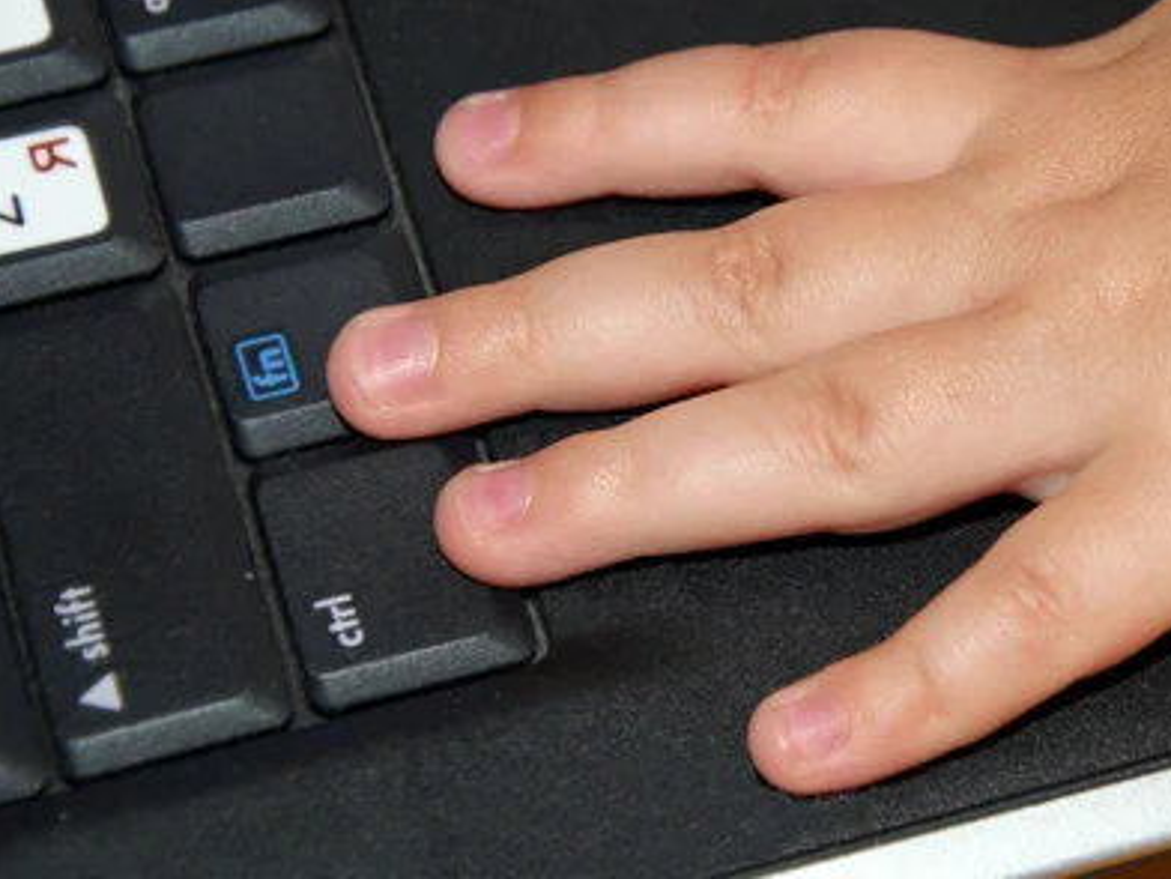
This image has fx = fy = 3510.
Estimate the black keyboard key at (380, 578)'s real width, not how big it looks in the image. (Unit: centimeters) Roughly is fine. Somewhere near 2 cm.
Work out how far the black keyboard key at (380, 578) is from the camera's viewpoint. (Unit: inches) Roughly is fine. I'd estimate 10 in.
